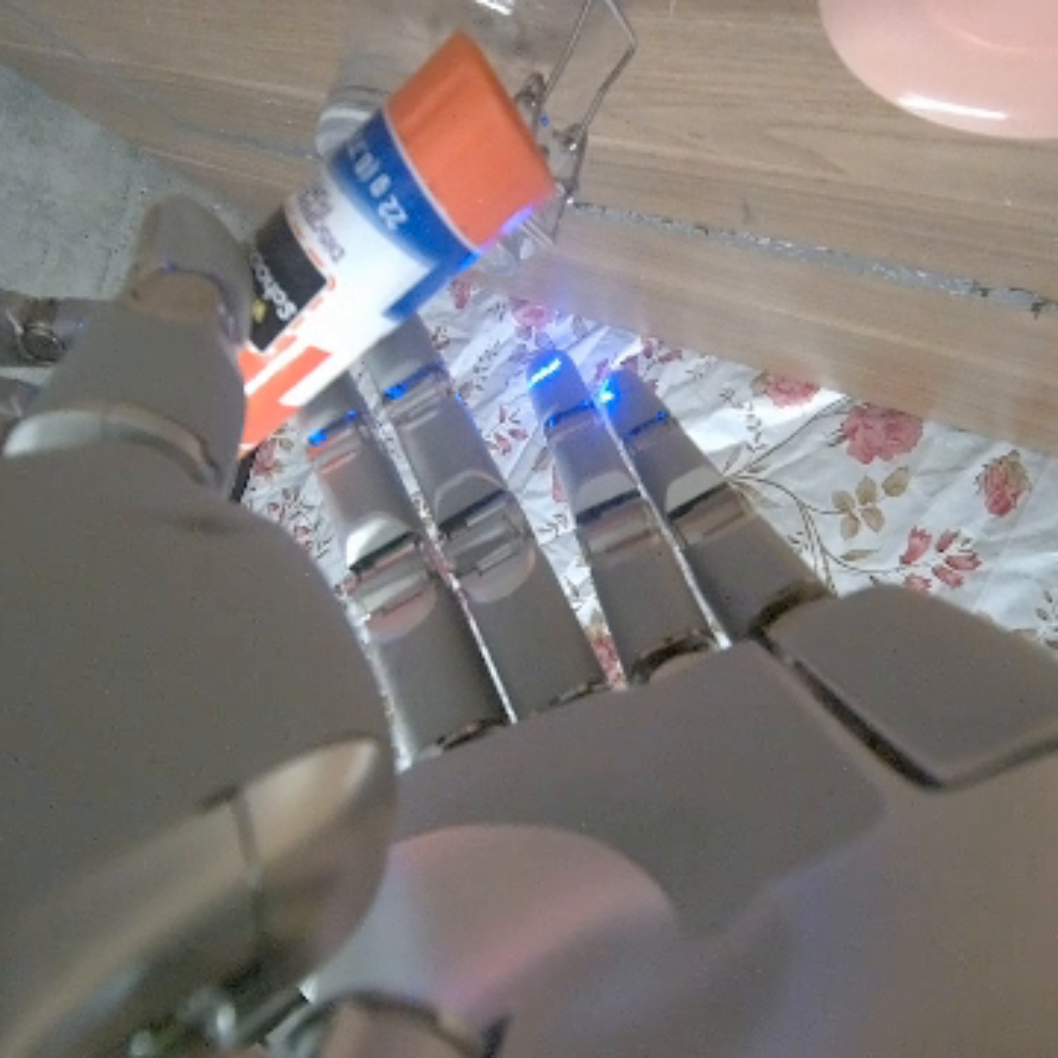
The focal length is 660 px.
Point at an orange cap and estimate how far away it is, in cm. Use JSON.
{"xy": [465, 136], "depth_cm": 10.1}
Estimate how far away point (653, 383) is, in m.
0.65
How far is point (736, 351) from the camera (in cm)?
57.4
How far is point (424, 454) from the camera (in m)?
0.12
